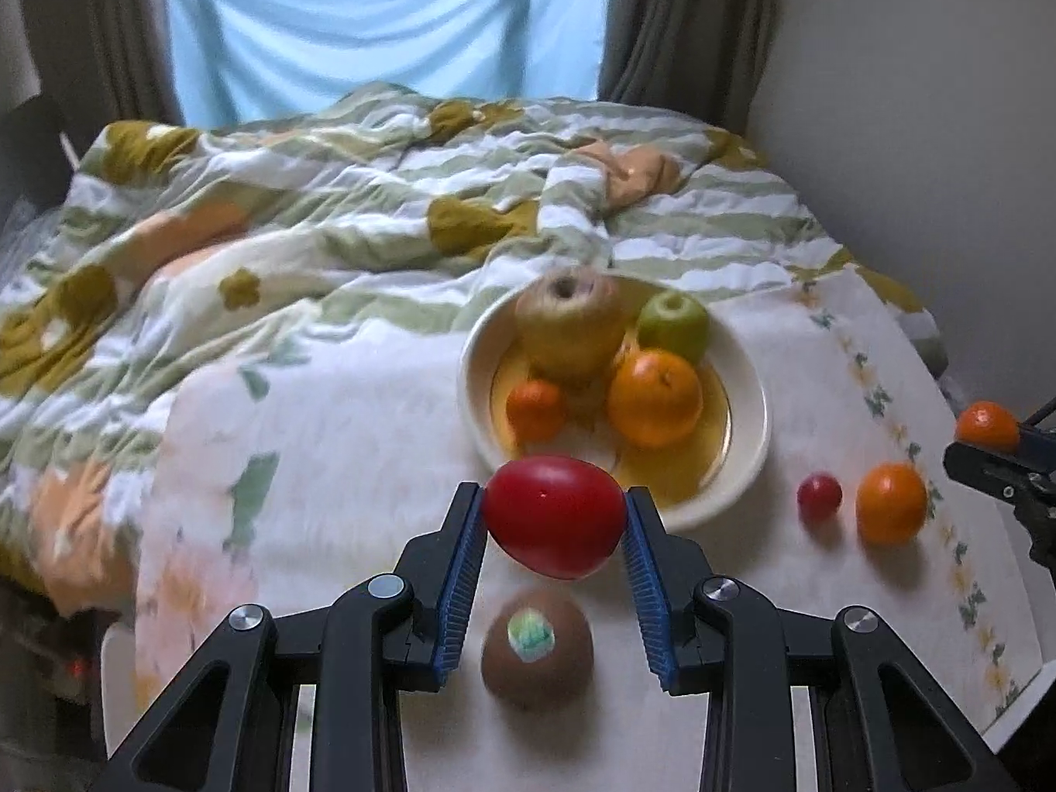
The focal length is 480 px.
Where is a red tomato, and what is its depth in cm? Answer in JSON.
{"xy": [555, 531], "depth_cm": 10.2}
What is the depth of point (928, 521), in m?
0.274
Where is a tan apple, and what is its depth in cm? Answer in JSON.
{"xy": [570, 324], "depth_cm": 27.6}
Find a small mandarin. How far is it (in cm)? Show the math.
Position in the image: (537, 409)
Endpoints: (525, 381), (546, 443)
Apparent size = sqrt((546 - 525)^2 + (443 - 381)^2) = 65 px
Actual size: about 3.8 cm
Distance = focal length * actual size / apparent size = 480 * 3.8 / 65 = 28.1 cm
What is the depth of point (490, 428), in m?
0.282
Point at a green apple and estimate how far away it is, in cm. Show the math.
Position in the image: (675, 324)
Endpoints: (640, 313), (708, 335)
Apparent size = sqrt((708 - 640)^2 + (335 - 313)^2) = 71 px
Actual size: about 4.8 cm
Distance = focal length * actual size / apparent size = 480 * 4.8 / 71 = 32.5 cm
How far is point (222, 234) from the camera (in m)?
0.644
